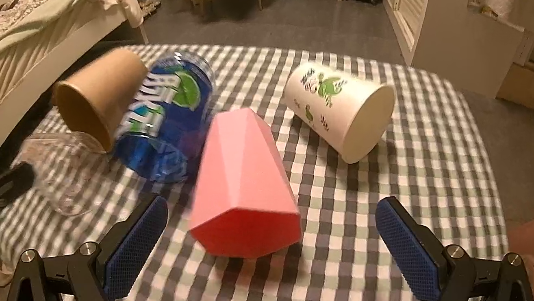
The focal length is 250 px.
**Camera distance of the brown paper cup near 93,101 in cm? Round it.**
About 18 cm from the camera.

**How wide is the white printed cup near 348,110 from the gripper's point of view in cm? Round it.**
Best guess: 6 cm.

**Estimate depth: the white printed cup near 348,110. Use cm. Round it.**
Its depth is about 17 cm.

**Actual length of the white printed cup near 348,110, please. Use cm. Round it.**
Estimated 10 cm.

